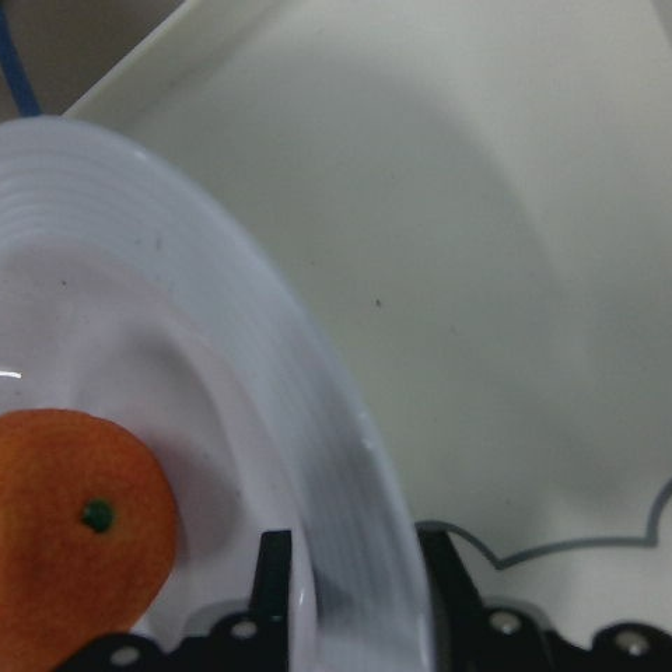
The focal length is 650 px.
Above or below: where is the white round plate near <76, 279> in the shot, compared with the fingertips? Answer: The white round plate near <76, 279> appears above the fingertips in the shot.
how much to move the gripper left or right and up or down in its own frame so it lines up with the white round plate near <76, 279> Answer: The alignment correction needed for the white round plate near <76, 279> in gripper coordinates is 7 centimetres to the left and 7 centimetres up.
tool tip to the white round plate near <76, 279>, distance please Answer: Measured from the fingertips, the white round plate near <76, 279> is 10 centimetres away.
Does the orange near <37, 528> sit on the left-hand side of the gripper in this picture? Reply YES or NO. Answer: YES.
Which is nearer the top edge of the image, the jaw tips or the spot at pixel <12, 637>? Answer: The jaw tips are nearer the top of the image than the spot at pixel <12, 637>.
